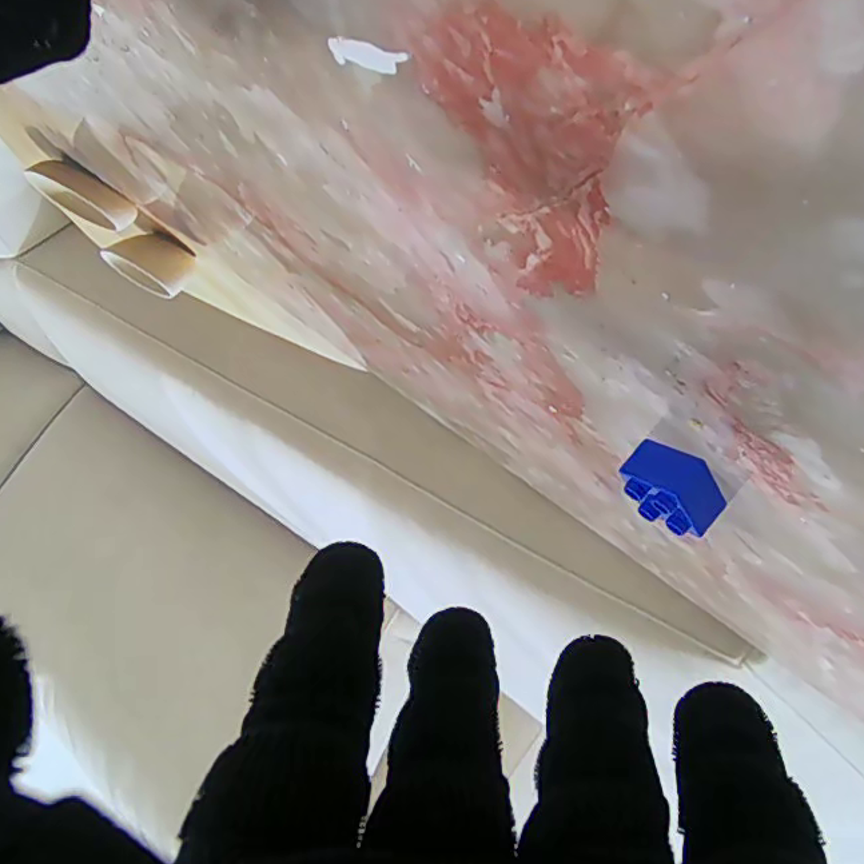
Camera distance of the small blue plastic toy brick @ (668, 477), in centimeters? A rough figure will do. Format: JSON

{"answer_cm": 29}

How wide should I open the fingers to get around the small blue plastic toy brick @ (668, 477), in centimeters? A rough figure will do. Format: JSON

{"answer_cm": 3}

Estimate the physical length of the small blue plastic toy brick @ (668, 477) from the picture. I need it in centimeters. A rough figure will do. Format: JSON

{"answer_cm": 4}

